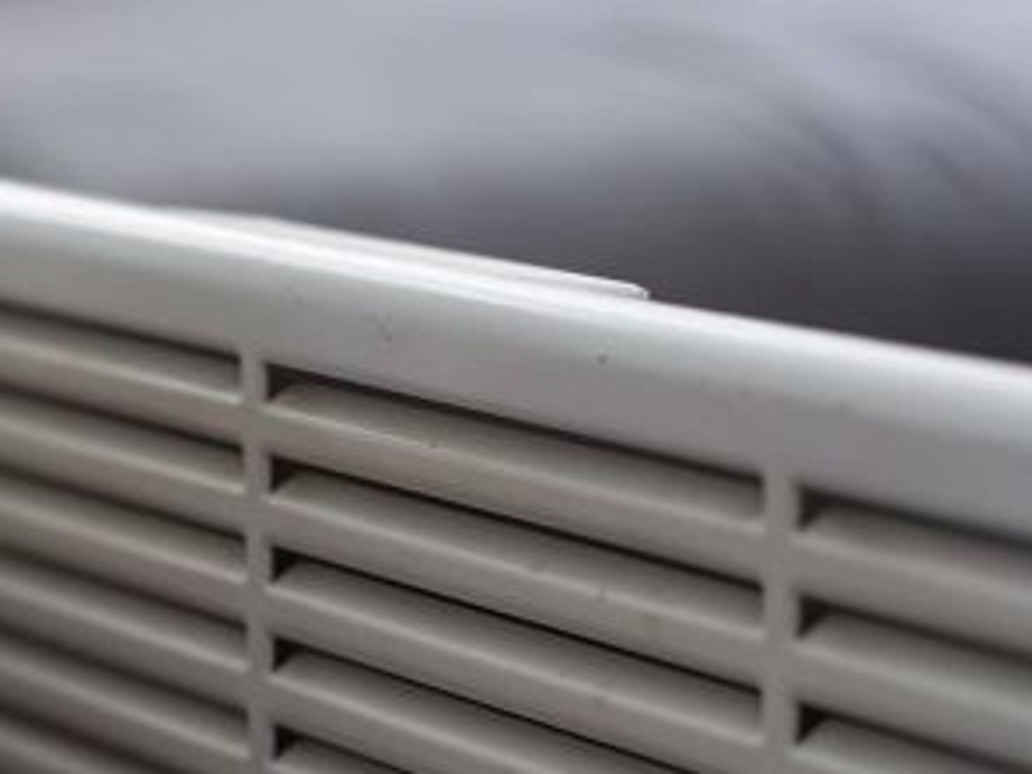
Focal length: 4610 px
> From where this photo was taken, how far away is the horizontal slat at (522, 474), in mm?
814
